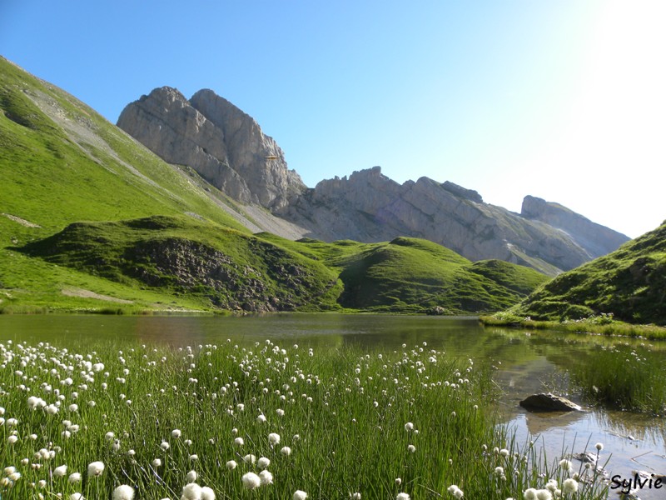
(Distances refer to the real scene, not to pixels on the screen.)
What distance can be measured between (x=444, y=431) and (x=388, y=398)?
6.19 ft

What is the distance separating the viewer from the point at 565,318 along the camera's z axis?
179ft

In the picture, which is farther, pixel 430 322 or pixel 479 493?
pixel 430 322

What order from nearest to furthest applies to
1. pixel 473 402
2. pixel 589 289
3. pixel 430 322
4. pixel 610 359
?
pixel 473 402 → pixel 610 359 → pixel 589 289 → pixel 430 322

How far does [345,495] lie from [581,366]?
1909cm

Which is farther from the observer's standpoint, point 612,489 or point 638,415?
point 638,415

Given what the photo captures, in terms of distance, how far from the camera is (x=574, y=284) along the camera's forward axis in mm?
64188

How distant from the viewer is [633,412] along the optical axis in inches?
527

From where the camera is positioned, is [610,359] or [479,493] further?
[610,359]

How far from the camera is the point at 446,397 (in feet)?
35.5

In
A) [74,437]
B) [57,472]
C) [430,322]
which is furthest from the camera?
[430,322]

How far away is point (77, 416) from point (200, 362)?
6.55m

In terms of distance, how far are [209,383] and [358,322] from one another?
59.6 meters

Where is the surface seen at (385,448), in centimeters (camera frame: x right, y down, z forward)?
(74, 281, 596)

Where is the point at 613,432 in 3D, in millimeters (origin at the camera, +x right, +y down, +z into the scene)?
(7575, 4919, 11375)

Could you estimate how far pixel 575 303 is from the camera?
188ft

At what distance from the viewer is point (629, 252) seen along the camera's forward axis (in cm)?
6169

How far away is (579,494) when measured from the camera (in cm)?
569

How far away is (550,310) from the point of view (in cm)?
6066

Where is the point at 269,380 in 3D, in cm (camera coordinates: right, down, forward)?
(-168, 344, 1111)

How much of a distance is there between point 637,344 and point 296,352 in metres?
26.6

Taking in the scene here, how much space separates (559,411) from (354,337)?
2626cm

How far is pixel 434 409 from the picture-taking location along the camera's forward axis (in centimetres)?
968
